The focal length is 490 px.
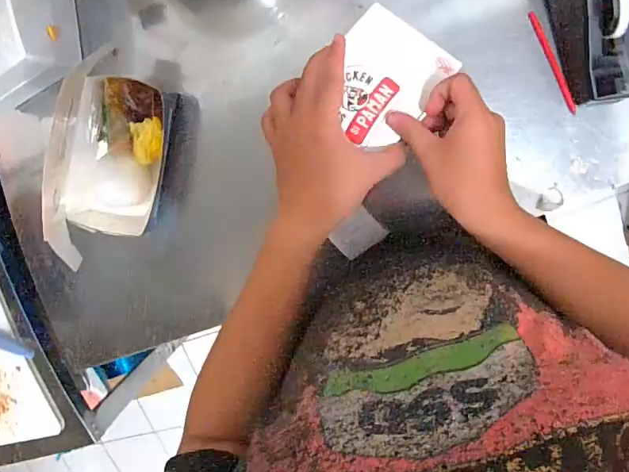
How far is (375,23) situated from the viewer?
1.418 feet

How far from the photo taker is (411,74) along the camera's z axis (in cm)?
42.1

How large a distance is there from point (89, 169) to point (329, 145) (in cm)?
38.1

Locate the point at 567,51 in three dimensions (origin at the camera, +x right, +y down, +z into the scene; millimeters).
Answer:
(291, -222, 492)

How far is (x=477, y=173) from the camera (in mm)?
367

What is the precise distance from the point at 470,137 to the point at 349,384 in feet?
0.700

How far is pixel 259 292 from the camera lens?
0.414 m

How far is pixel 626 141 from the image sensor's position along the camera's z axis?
51.9 cm

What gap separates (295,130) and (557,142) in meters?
0.337

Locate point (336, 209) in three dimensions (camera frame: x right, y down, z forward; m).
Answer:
(0.018, -0.022, 0.404)

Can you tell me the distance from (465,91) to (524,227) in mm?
121

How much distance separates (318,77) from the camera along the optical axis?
0.418 m

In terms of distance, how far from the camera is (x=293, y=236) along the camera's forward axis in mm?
409

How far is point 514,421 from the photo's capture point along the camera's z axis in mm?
212

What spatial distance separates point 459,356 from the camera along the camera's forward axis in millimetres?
272

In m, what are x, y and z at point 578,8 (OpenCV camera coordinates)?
(0.281, -0.256, 0.441)
